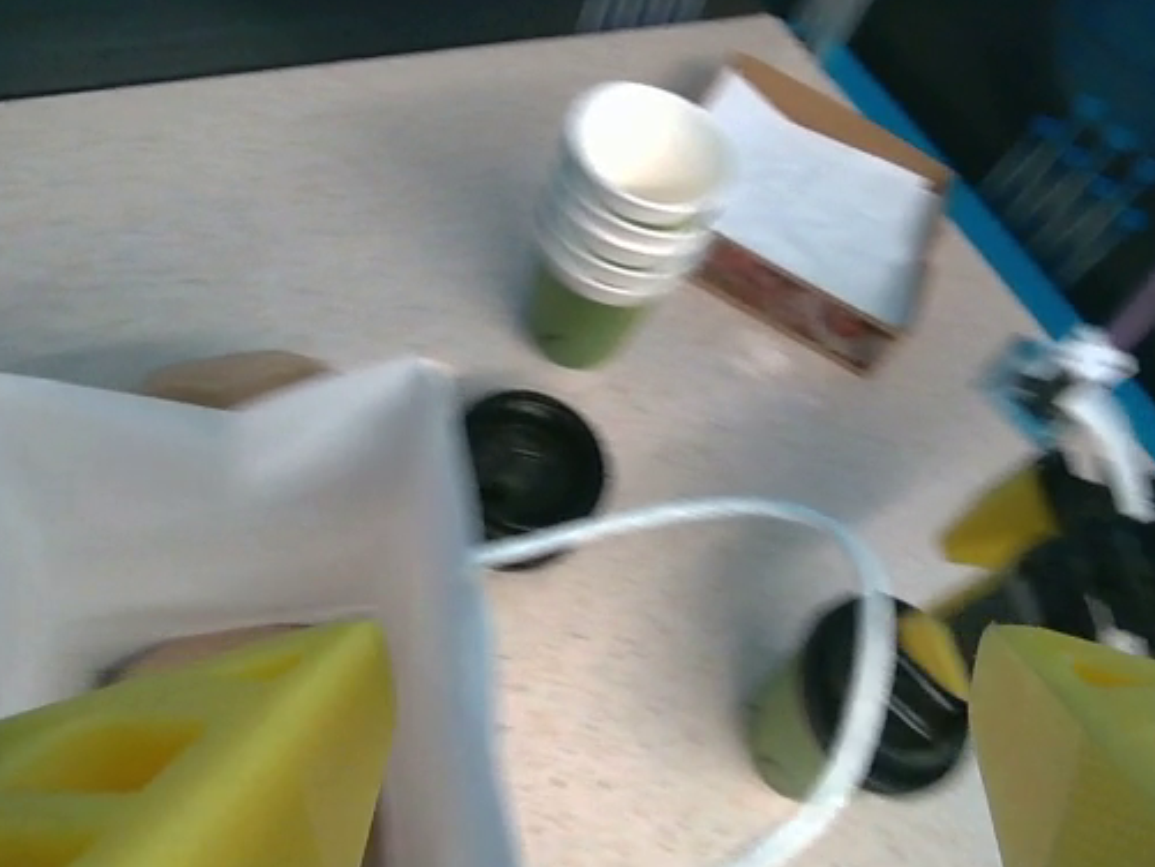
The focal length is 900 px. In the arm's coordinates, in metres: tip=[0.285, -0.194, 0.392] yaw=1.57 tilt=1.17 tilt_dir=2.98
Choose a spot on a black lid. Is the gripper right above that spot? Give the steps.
Black lid: pixel (538, 455)
Spot straight below the gripper: (460, 860)
Offset right in the image ≈ 0.041 m
Offset up in the image ≈ 0.223 m
Image right, in the arm's axes = (cos(yaw), sin(yaw)) = (cos(1.57), sin(1.57)) = (0.001, 1.000)
Image up, in the arm's axes = (-sin(yaw), cos(yaw)) = (-1.000, 0.001)
Move = offset right × image right + offset up × image up = 0.041 × (0.001, 1.000) + 0.223 × (-1.000, 0.001) = (-0.223, 0.041) m
Goal = tip + move = (0.285, -0.194) + (-0.223, 0.041) = (0.062, -0.153) m
Distance to move = √((-0.223)² + 0.041²) = 0.227 m
Lined up (within 0.02 m)? 0.227 ≥ 0.02, so no
